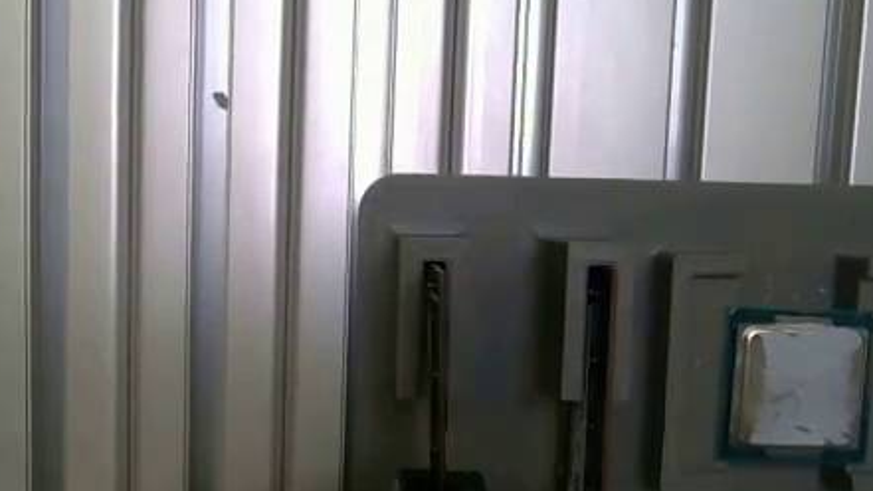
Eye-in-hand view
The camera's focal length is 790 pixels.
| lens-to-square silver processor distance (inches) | 7 |
